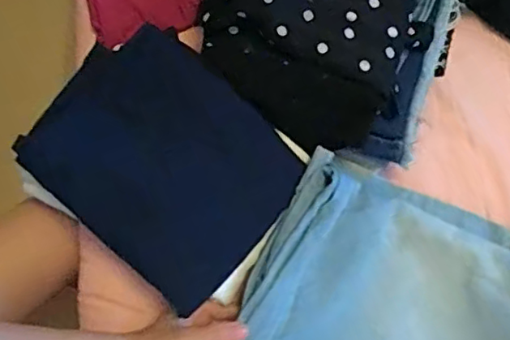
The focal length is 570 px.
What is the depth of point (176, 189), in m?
0.51
